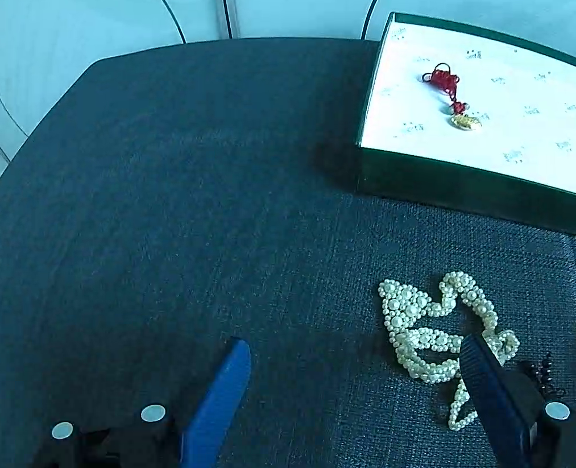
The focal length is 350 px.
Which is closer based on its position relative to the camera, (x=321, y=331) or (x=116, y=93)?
(x=321, y=331)

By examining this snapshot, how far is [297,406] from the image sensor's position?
135mm

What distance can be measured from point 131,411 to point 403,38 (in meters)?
0.359

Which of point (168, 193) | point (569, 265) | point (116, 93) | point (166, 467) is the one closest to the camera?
point (166, 467)

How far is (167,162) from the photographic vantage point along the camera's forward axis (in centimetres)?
23.3

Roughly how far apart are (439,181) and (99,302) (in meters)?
0.198

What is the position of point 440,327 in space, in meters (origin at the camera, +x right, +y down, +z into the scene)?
(0.069, 0.043, 0.145)

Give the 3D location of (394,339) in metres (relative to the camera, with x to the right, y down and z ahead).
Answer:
(0.045, 0.046, 0.141)

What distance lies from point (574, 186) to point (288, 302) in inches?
8.10

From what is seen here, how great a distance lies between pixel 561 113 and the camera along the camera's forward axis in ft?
0.731

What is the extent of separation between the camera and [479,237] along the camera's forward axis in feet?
0.550

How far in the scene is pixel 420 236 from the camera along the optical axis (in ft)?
0.567

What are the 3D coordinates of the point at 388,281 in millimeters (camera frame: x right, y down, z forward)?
(47, 22, 157)

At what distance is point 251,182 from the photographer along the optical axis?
0.688 feet

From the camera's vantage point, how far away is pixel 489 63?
268mm

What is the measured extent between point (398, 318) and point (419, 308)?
0.040ft

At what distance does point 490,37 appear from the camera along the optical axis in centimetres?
25.3

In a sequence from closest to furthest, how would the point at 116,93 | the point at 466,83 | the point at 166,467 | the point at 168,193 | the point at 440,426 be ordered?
the point at 166,467 → the point at 440,426 → the point at 168,193 → the point at 466,83 → the point at 116,93

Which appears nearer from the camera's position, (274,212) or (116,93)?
(274,212)

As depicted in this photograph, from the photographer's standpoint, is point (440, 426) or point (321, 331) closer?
point (440, 426)

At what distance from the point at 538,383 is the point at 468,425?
0.039m

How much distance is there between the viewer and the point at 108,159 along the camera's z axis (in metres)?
0.248

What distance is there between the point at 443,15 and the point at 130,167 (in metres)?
0.333
